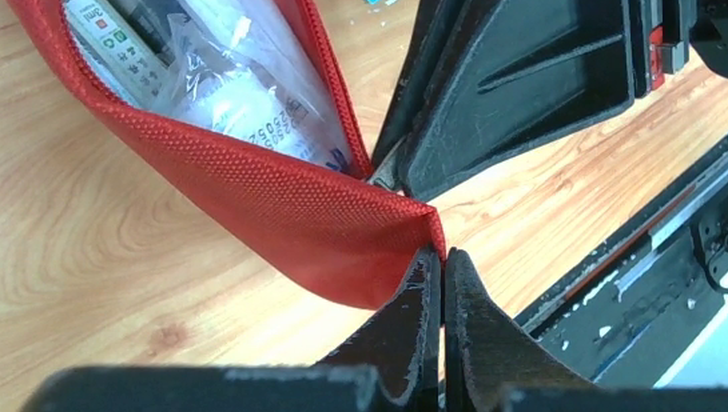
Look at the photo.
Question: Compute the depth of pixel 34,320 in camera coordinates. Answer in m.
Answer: 0.248 meters

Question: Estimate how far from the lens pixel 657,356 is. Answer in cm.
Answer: 44.9 centimeters

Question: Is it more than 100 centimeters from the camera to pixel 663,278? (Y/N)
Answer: N

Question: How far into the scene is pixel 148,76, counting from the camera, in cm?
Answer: 16.8 centimeters

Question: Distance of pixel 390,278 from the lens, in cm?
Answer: 15.6 centimeters

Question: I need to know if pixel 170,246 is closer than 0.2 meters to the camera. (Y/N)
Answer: N

